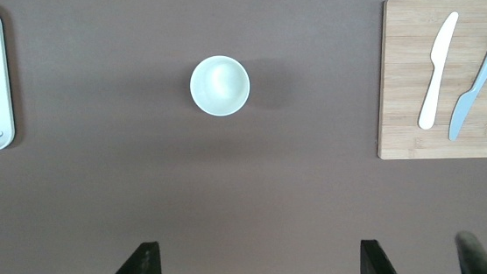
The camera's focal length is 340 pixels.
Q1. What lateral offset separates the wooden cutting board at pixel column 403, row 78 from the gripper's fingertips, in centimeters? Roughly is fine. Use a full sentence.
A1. To be in line with the wooden cutting board at pixel column 403, row 78, the fingertips should slide 19 centimeters to the right.

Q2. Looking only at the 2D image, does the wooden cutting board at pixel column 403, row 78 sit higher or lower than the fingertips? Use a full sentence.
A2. In the 2D image, the wooden cutting board at pixel column 403, row 78 appears higher than the fingertips.

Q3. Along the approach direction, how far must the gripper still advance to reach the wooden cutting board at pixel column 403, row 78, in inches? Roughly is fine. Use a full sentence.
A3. Along where the gripper points, the separation between its tips and the wooden cutting board at pixel column 403, row 78 is 14 inches.

